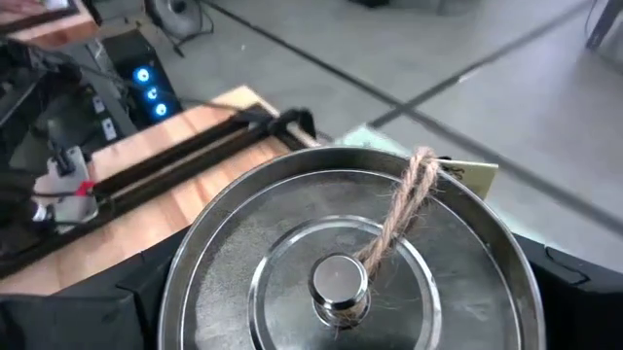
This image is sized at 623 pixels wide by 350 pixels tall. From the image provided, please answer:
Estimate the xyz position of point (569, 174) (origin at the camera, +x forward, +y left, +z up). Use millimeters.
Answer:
(1460, -1213, -3)

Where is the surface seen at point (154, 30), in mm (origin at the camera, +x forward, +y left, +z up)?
(3145, 1564, 1439)

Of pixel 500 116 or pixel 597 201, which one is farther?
pixel 500 116

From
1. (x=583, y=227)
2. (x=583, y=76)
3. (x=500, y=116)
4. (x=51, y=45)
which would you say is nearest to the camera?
(x=51, y=45)

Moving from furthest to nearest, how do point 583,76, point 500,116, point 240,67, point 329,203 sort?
point 240,67
point 583,76
point 500,116
point 329,203

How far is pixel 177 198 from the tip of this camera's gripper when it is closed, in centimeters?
41.2

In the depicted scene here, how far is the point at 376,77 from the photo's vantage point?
87.18 inches

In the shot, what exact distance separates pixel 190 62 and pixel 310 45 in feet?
3.423

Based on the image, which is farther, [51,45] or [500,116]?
[500,116]

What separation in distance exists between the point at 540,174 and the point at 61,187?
1777mm

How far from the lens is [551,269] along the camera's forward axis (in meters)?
0.066

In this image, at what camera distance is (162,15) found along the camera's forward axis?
9.149 ft

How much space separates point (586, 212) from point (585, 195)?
97 millimetres

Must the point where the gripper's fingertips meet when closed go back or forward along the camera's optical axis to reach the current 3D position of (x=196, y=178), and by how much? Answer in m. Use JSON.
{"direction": "forward", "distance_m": 0.382}

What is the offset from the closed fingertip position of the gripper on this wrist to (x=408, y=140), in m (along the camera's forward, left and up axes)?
(1.618, -0.525, 0.201)

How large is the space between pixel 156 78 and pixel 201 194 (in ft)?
5.518

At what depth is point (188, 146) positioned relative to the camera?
0.518 meters

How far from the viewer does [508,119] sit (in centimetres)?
176.7

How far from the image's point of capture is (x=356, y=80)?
221.1 centimetres

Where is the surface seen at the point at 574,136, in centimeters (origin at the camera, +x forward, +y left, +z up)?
(161.8, -137.0, 19.3)

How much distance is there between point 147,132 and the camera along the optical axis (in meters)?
0.588

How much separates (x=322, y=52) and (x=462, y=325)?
105.92 inches

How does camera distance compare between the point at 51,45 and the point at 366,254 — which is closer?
the point at 366,254

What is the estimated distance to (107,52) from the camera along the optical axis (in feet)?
5.839

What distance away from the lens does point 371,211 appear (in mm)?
94

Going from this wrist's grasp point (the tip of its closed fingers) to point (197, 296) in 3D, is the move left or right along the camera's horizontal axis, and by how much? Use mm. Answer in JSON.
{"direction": "left", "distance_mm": 40}

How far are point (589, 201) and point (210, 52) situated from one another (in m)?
2.825
